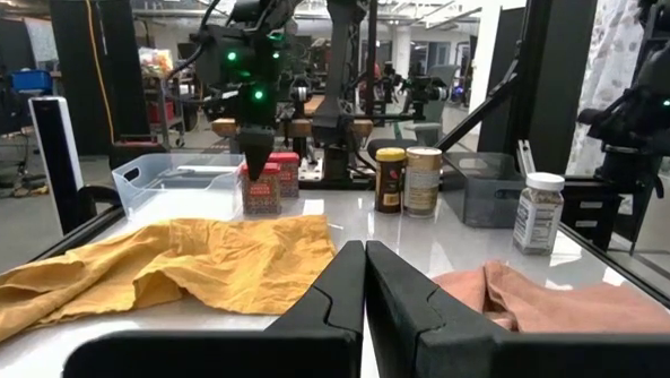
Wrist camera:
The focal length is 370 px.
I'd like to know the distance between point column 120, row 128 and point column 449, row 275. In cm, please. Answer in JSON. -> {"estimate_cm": 392.2}
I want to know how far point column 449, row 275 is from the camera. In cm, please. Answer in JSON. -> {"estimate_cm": 41.4}
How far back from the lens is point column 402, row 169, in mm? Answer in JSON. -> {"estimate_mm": 633}
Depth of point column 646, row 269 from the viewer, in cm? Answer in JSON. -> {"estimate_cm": 208.0}
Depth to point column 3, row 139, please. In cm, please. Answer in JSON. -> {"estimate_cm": 394.1}
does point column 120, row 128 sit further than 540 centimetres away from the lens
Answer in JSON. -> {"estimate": false}
